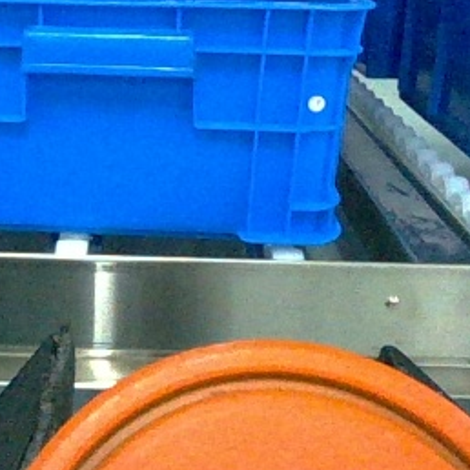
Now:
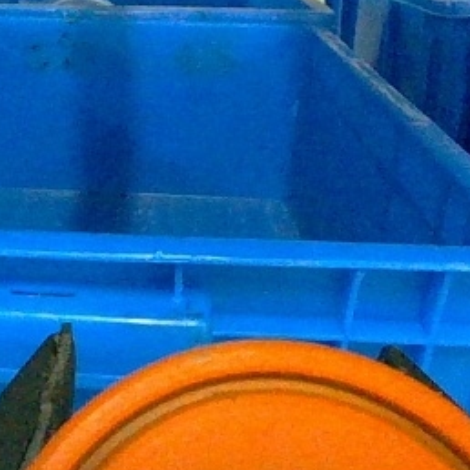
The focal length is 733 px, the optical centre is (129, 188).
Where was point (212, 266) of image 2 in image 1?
[195, 12]
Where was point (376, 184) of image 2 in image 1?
hidden
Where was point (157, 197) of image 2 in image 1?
hidden
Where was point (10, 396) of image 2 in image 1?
on the gripper
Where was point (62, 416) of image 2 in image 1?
on the gripper
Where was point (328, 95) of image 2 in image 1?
out of view
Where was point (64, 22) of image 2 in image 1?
out of view
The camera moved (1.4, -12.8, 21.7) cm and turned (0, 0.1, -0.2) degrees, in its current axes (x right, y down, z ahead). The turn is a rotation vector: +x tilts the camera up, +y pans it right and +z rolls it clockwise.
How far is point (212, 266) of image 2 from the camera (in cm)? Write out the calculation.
In image 1: (195, 12)
Lens distortion: small
Without the rotation = (195, 12) rotated by (0, -0.1, 0.2) degrees = (194, 12)
Shift in y = 12 − 266 = -254 px
Pixels from centre = 12 − 188 = -176 px
Depth = (focal length × move down − pixels from centre × move ahead) ÷ shift = (733 × (-12.8) − (-176) × 21.7) ÷ (-254) = (-9382.4 − (-3819.2)) ÷ (-254) = -5563.2 ÷ (-254) = 21.9 cm
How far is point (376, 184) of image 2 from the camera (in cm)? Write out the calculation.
In image 1: hidden, so can't triangulate
Depth ≈ 39.4 cm
